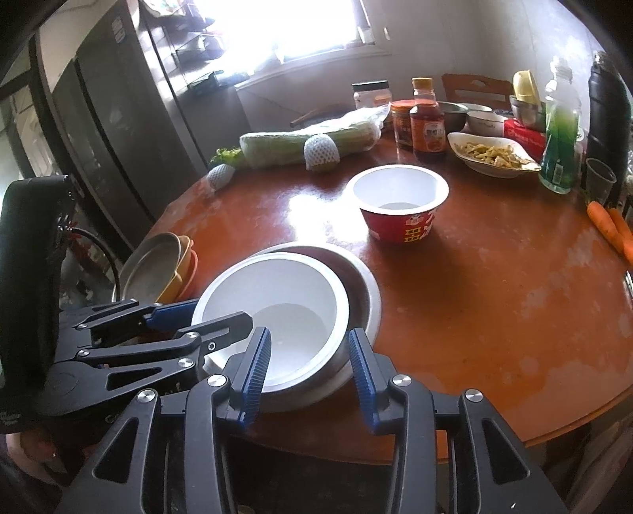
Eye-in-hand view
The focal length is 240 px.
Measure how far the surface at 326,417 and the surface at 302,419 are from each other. 1.8 centimeters or so.
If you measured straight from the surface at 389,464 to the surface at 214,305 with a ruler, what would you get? 16.5 centimeters
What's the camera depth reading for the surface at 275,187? It's roughly 42.7 centimeters from the lens.
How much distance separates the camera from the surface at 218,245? 34.1 centimeters or so.
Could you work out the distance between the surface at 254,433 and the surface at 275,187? I'd say 39.1 centimeters.
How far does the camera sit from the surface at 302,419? Somewhere near 15.5 centimeters.
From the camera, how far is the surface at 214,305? I'd estimate 16.7 centimeters.
